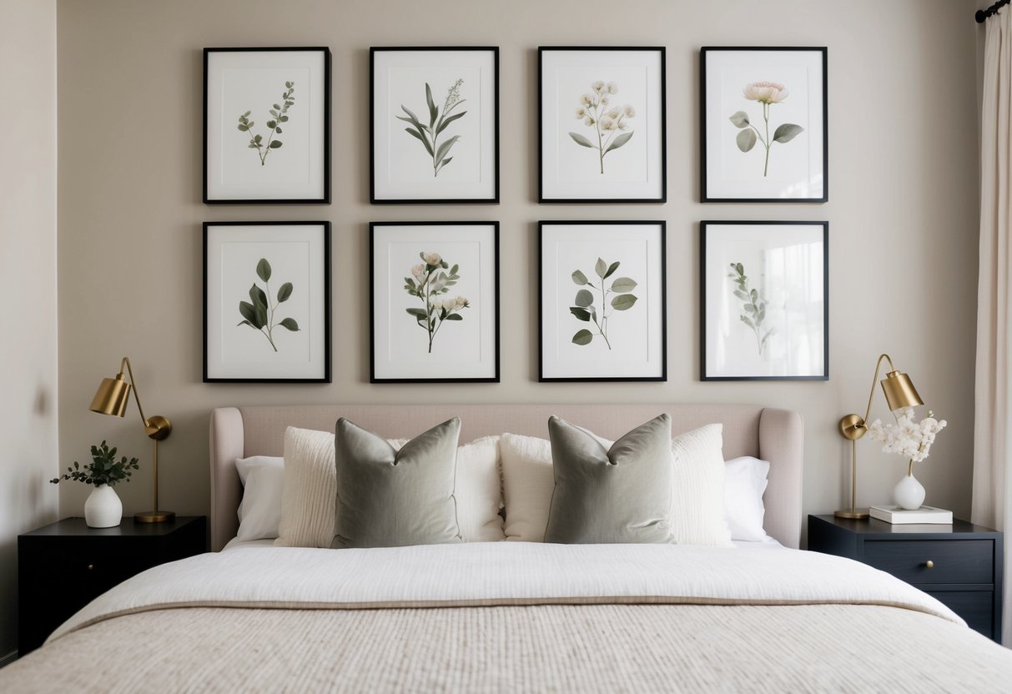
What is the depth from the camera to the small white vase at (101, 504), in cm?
271.1
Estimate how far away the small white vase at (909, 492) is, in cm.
277.3
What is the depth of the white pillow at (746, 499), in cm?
270.7
